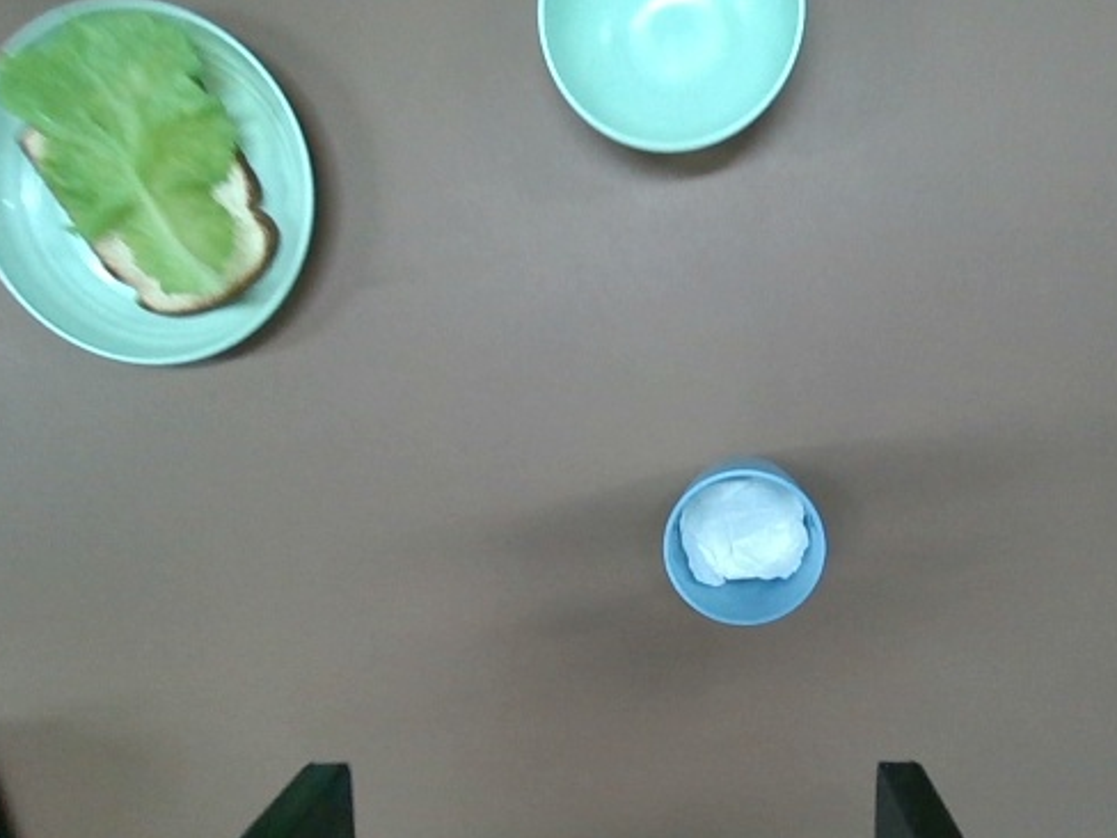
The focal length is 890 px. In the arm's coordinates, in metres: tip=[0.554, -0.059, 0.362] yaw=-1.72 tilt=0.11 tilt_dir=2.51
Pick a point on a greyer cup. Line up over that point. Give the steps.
Greyer cup: at (747, 543)
Where the gripper would land: (687, 436)
Gap right in the image: about 0.033 m
Gap up in the image: about -0.048 m
Image right, in the arm's axes = (cos(yaw), sin(yaw)) = (cos(-1.72), sin(-1.72)) = (-0.149, -0.989)
Image up, in the arm's axes = (-sin(yaw), cos(yaw)) = (0.989, -0.149)
Move = gap right * image right + gap up * image up = 0.033 * (-0.149, -0.989) + (-0.048) * (0.989, -0.149) = (-0.052, -0.025) m
Goal = tip + move = (0.554, -0.059) + (-0.052, -0.025) = (0.502, -0.084) m
Distance to move = sqrt((-0.052)^2 + (-0.025)^2) = 0.058 m
Already lined up (within 0.02 m)? 0.058 >= 0.02, so no
